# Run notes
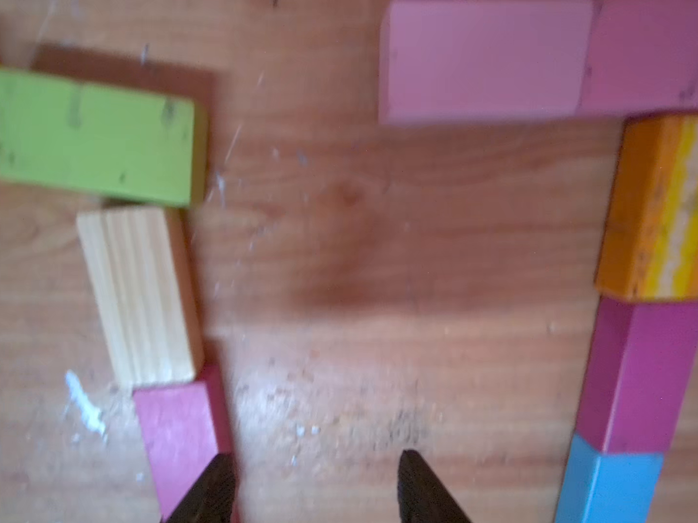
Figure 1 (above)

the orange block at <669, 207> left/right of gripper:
Right
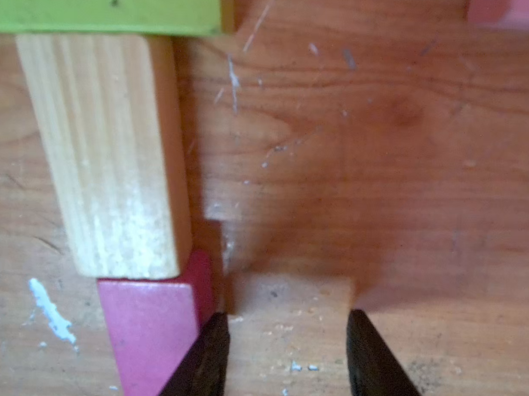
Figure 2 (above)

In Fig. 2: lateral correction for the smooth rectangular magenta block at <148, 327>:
Left 44 millimeters
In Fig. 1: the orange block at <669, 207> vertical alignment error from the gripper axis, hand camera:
Up 61 millimeters
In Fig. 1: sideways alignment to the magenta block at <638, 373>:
Right 120 millimeters
